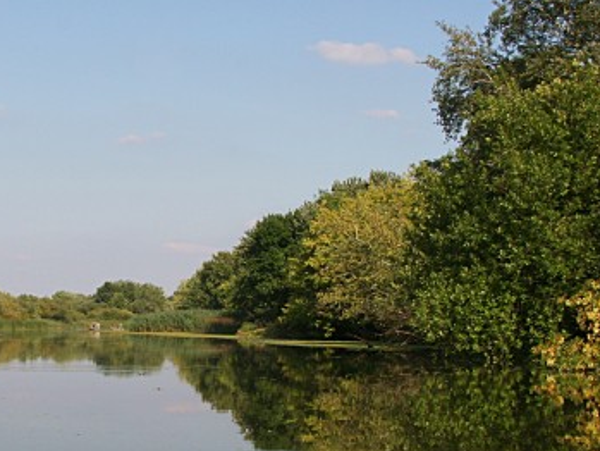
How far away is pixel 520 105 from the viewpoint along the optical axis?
32.9 metres

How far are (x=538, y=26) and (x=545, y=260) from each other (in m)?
20.1

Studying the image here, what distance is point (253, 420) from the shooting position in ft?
61.9

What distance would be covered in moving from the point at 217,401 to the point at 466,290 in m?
11.2

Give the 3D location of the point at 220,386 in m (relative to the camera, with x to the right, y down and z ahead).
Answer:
(-1.96, 4.02, 28.10)

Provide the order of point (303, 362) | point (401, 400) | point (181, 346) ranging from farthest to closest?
point (181, 346), point (303, 362), point (401, 400)

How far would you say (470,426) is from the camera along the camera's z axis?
17480mm

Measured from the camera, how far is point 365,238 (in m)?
56.7

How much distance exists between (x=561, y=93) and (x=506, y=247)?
442cm

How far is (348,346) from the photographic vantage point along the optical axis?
60.0 metres

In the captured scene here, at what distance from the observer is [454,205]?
35167 mm

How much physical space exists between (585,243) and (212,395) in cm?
1150

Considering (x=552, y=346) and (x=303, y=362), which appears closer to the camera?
(x=552, y=346)

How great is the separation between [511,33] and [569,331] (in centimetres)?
1924

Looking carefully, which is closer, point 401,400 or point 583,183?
point 401,400

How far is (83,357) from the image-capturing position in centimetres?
4820

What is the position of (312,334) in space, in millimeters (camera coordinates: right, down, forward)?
(745, 7044, 73298)

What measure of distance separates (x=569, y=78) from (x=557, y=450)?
24.5m

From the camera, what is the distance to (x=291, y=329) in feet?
252

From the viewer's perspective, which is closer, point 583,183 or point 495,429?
point 495,429

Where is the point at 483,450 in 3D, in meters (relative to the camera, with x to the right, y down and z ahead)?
(2.28, 2.81, 14.42)

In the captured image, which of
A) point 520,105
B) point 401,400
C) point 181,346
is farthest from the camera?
point 181,346

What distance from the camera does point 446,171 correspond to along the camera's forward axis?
37417 mm
